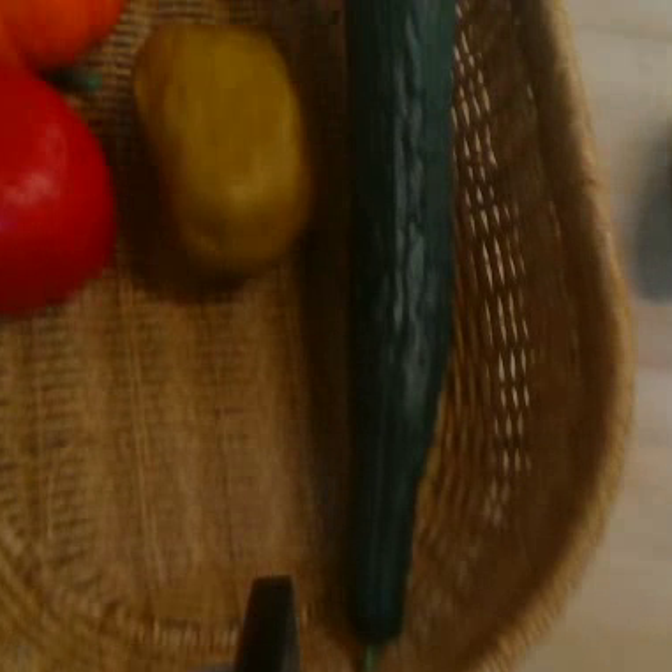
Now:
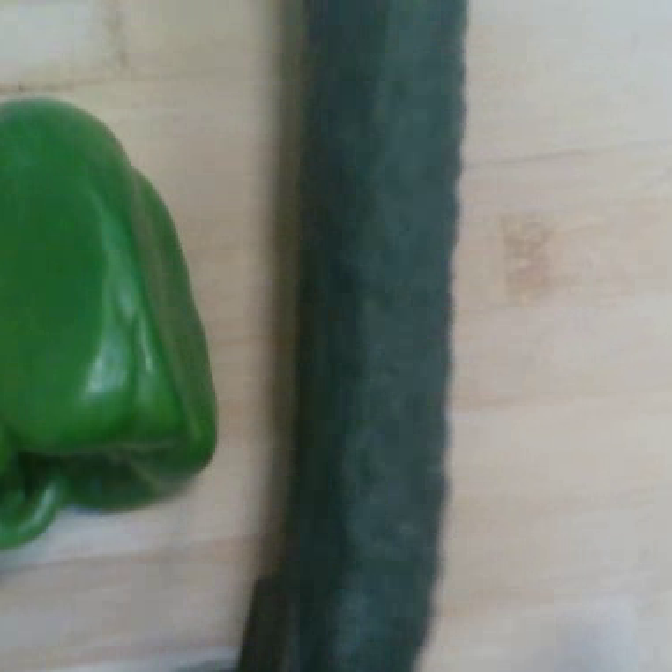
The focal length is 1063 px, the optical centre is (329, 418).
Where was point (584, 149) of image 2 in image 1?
out of view
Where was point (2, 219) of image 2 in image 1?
out of view
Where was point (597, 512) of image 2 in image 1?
out of view
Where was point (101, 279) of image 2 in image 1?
out of view
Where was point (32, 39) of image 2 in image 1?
out of view
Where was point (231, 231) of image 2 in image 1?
out of view
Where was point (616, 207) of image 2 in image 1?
out of view
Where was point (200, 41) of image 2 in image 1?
out of view
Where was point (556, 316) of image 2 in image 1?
out of view
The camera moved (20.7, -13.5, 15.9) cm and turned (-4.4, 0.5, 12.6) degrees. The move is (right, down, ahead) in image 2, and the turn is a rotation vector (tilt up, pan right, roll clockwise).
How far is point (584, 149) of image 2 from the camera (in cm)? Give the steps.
Match in image 1: out of view, so can't triangulate
Estimated depth ≈ 27.3 cm
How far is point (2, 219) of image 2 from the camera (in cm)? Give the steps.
Match in image 1: out of view, so can't triangulate
Estimated depth ≈ 20.6 cm
